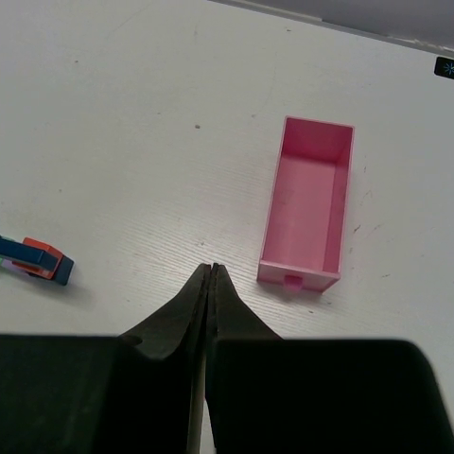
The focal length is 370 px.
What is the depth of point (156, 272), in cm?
41.2
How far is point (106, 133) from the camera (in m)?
0.477
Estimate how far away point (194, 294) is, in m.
0.110
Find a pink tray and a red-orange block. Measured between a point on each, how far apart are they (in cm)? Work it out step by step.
Pink tray: at (300, 257), depth: about 41.3 cm
Red-orange block: at (29, 241), depth: about 36.5 cm
Offset across the image: about 27.7 cm
Depth offset = 41.3 - 36.5 = 4.8 cm
Straight-line distance = sqrt(offset across the image^2 + depth offset^2) = sqrt(27.7^2 + 4.8^2) = 28.1 cm
